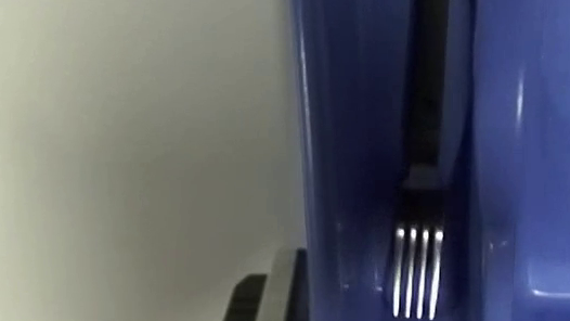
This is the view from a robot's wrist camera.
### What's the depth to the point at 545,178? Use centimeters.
In camera coordinates, the point at 545,178 has a depth of 30.2 centimeters.

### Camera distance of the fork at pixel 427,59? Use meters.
The estimated depth of the fork at pixel 427,59 from the camera is 0.290 meters.

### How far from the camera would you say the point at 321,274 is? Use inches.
The point at 321,274 has a depth from the camera of 11.9 inches.

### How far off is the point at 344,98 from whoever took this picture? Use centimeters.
The distance from the camera to the point at 344,98 is 29.4 centimeters.

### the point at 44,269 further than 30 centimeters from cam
Yep.

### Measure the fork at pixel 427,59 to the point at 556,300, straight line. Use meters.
In the real scene, the fork at pixel 427,59 and the point at 556,300 are separated by 0.125 meters, point to point.

